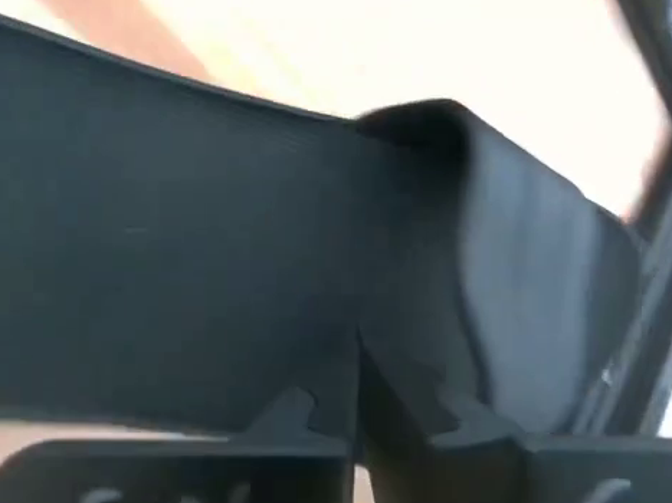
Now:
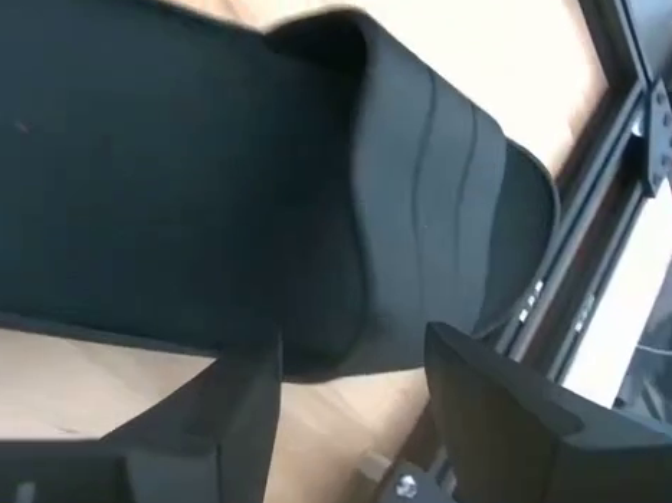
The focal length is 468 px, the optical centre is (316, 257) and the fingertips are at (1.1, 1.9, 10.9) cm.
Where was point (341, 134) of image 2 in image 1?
[437, 218]
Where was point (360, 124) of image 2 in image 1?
[466, 217]
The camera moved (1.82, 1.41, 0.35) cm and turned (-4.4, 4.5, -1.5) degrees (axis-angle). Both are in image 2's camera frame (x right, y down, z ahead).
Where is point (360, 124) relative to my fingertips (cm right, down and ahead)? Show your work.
Same point in image 1: (466, 217)
Lens distortion: small
Corrected for the turn = (466, 217) rotated by (4.4, -4.5, 1.5) degrees = (429, 185)
Parallax in x = 429 - 360 = 69 px
Pixels from centre = 429 - 316 = 113 px
Depth = (focal length × move right - pixels from centre × move ahead) / parallax = (468 × 1.82 - 113 × 0.35) / 69 = (851.76 - 39.55) / 69 = 812.21 / 69 = 11.8 cm
Right of the camera = (x - centre x) × depth / focal length = (360 - 316) × 11.8 / 468 = 1.1 cm
Down from the camera = (y - centre y) × depth / focal length = (124 - 257) × 11.8 / 468 = -3.4 cm
Offset = (right, down, depth) - fingertips = (1.1, -3.4, 11.8) - (1.1, 1.9, 10.9) = (0.0, -5.3, 0.9) cm
Is that point where the fingertips would close? no
